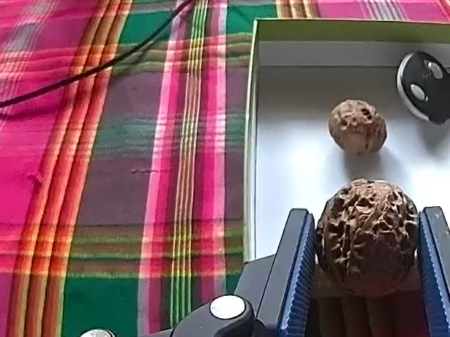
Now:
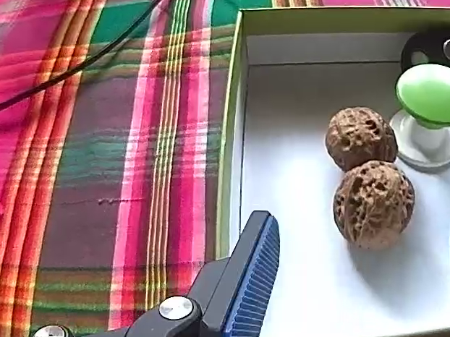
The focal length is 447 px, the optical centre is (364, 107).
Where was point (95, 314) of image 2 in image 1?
[127, 262]
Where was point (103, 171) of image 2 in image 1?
[135, 146]
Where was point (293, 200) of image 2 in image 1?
[301, 171]
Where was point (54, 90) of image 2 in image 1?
[88, 80]
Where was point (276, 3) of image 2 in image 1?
[282, 16]
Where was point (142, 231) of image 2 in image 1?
[171, 195]
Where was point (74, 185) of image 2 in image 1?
[109, 158]
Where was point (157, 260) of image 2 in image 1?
[183, 217]
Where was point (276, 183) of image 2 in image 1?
[286, 158]
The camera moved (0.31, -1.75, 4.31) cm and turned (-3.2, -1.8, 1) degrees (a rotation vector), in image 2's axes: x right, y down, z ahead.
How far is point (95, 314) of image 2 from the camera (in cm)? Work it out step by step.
In image 1: (127, 262)
Lens distortion: too large to triangulate
Depth by eye ≈ 13.1 cm
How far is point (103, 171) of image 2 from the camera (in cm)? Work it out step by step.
In image 1: (135, 146)
Lens distortion: too large to triangulate
Depth by eye ≈ 17.1 cm
